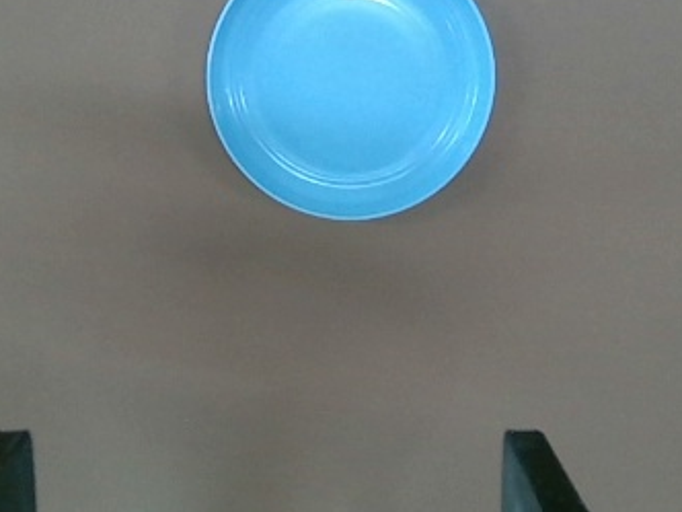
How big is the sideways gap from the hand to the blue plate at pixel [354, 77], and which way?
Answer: 33 mm to the right
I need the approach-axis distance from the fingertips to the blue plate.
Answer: 405 mm
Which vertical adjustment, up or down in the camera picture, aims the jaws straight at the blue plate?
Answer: up
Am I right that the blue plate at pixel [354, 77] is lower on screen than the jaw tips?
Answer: no
